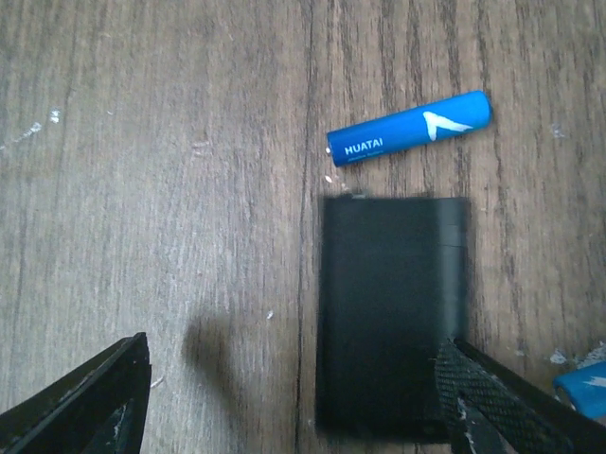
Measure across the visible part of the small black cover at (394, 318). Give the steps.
Physical span ~ 4.0 cm
Edge pixels: (318, 315), (465, 321)
Span in pixels = sqrt((465 - 318)**2 + (321 - 315)**2) = 147 px
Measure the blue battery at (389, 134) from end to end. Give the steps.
Physical span ~ 4.3 cm
Edge pixels: (331, 151), (490, 106)
Span in pixels = sqrt((490 - 331)**2 + (151 - 106)**2) = 165 px
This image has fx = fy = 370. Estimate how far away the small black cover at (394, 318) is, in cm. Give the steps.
Distance from the camera = focal length * physical span / span in pixels = 370 * 4.0 / 147 = 10.1 cm
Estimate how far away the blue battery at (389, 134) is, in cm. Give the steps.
Distance from the camera = focal length * physical span / span in pixels = 370 * 4.3 / 165 = 9.6 cm
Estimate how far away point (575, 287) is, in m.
0.096
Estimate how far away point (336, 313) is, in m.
0.105
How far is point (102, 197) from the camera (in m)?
0.122
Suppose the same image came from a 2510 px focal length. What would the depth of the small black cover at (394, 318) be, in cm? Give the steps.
Distance from the camera = focal length * physical span / span in pixels = 2510 * 4.0 / 147 = 68.3 cm
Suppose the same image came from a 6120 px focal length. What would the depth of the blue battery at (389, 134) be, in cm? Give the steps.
Distance from the camera = focal length * physical span / span in pixels = 6120 * 4.3 / 165 = 159.5 cm
